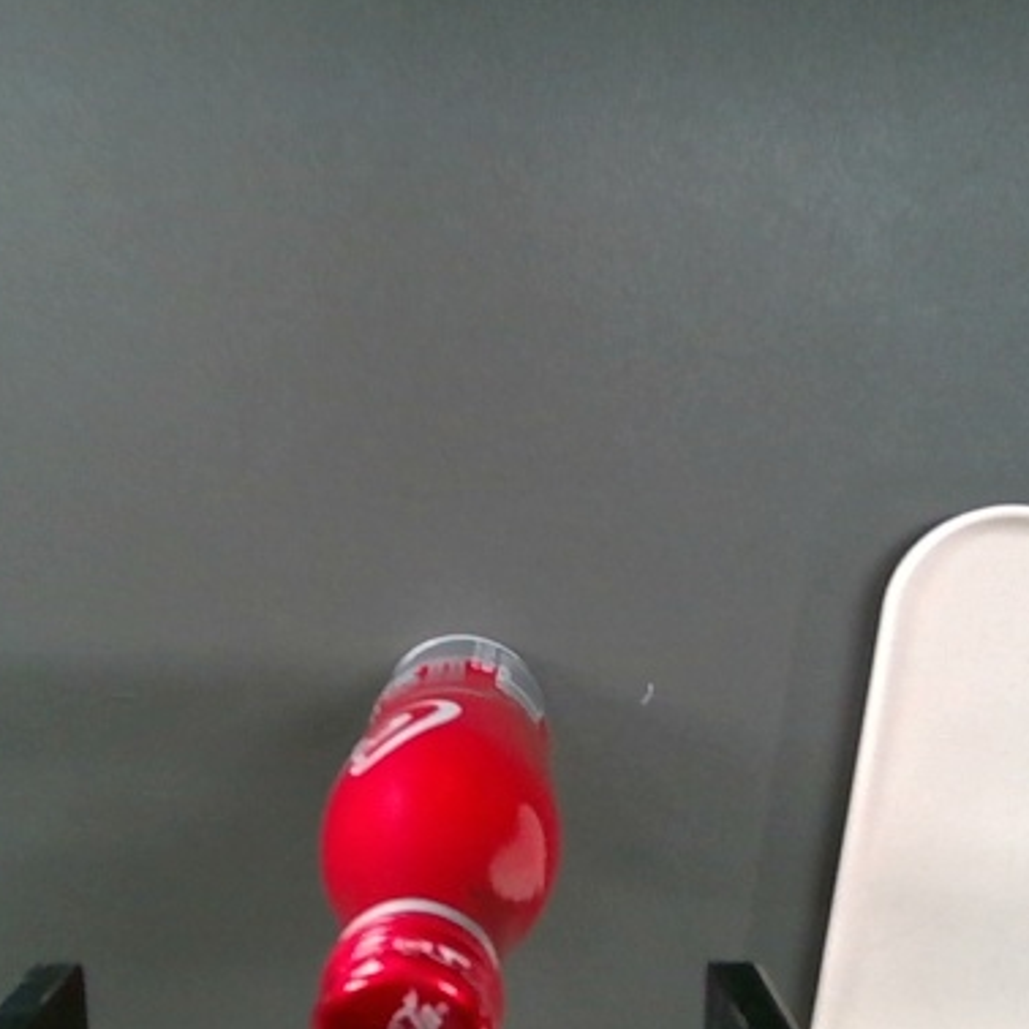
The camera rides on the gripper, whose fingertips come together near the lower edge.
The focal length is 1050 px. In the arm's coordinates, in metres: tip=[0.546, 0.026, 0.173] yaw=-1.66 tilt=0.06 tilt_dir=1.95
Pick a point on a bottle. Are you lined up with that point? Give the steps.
Bottle: at (442, 818)
Going straight down, the gripper lands at: (384, 982)
Error right in the image ≈ 0.006 m
Error up in the image ≈ 0.009 m
Image right, in the arm's axes = (cos(yaw), sin(yaw)) = (cos(-1.66), sin(-1.66)) = (-0.089, -0.996)
Image up, in the arm's axes = (-sin(yaw), cos(yaw)) = (0.996, -0.089)
Move = error right × image right + error up × image up = 0.006 × (-0.089, -0.996) + 0.009 × (0.996, -0.089) = (0.008, -0.007) m
Goal = tip + move = (0.546, 0.026) + (0.008, -0.007) = (0.554, 0.019) m
Distance to move = √(0.008² + (-0.007)²) = 0.011 m
Lined up (within 0.02 m)? 0.011 < 0.02, so yes
